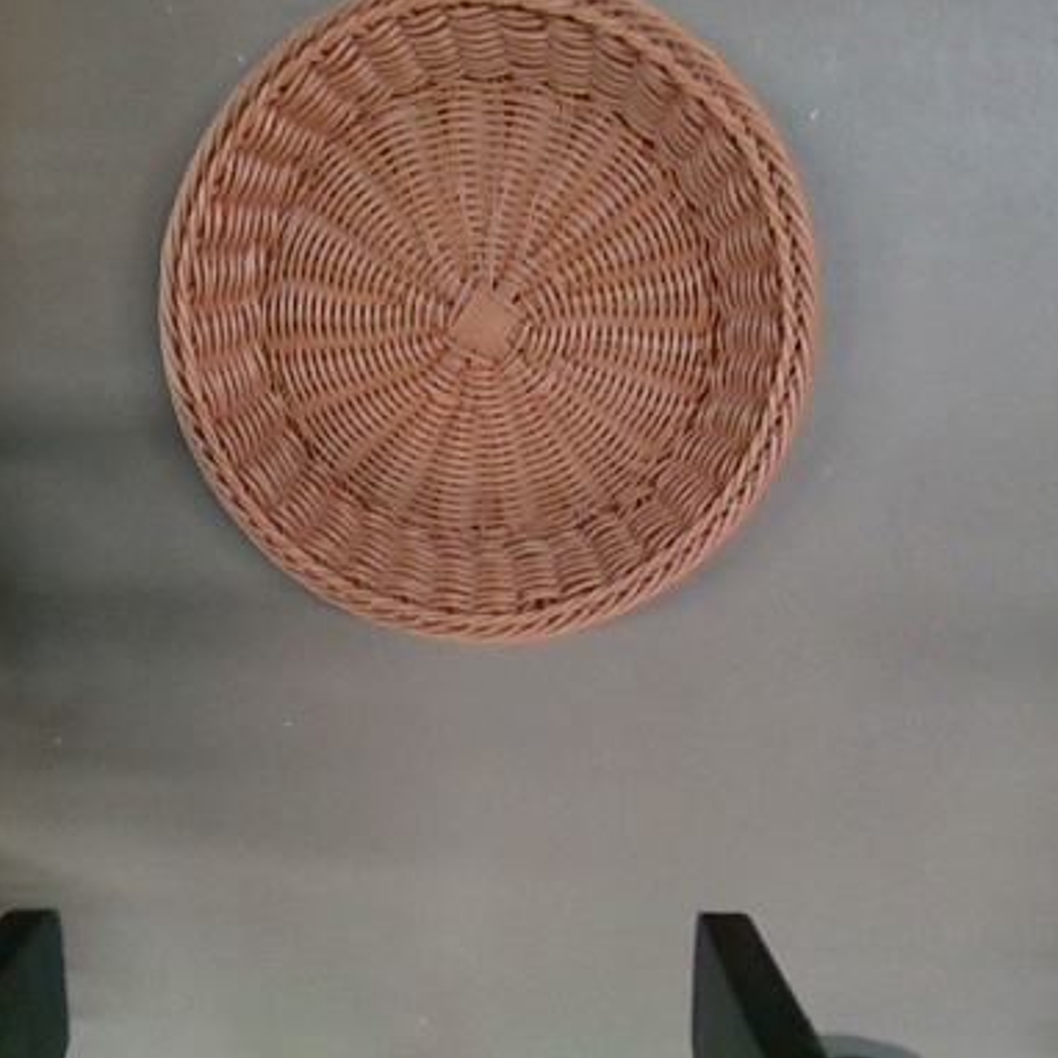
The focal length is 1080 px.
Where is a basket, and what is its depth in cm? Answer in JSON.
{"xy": [488, 306], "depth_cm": 51.3}
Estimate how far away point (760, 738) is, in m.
0.59
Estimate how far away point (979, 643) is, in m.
0.57
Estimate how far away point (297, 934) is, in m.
0.65
